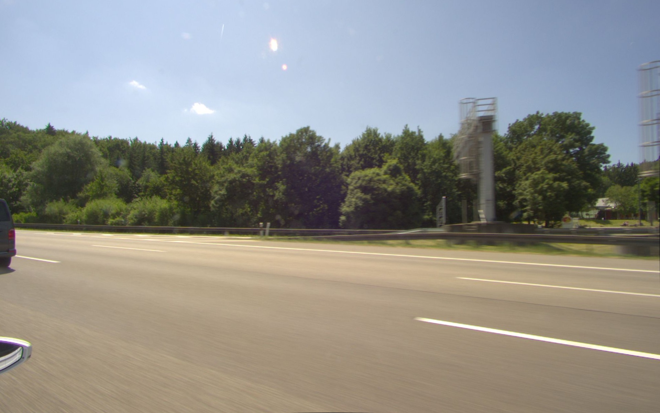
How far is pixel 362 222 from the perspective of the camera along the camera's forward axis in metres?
32.4

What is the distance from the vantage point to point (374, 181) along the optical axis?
1330 inches

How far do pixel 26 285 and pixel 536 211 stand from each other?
164ft

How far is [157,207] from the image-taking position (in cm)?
4253

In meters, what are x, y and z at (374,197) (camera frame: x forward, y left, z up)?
(32.65, -4.28, 1.43)

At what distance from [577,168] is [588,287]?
48.2 m

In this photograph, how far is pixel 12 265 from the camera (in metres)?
9.20

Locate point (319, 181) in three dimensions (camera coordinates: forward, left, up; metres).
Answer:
(37.92, 1.19, 3.36)

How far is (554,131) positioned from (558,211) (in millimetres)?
15589

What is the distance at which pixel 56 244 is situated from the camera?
17260 mm

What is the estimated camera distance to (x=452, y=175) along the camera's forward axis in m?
44.3

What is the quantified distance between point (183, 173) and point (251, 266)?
36.3 metres

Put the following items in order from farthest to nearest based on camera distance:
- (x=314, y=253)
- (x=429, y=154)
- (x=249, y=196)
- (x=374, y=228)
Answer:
(x=429, y=154)
(x=249, y=196)
(x=374, y=228)
(x=314, y=253)

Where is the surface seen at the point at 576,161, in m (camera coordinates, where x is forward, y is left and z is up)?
(57.40, -41.79, 8.45)

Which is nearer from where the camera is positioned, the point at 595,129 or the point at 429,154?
the point at 429,154

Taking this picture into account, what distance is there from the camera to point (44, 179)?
2242 inches

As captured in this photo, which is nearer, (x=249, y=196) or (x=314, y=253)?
(x=314, y=253)

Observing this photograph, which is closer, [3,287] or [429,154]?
[3,287]

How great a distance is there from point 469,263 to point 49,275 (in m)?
11.9

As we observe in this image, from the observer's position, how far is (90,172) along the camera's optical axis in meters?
60.0

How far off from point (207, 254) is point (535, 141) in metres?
55.2

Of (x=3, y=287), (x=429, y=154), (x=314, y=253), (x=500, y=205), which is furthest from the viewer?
(x=500, y=205)

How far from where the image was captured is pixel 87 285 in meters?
7.32
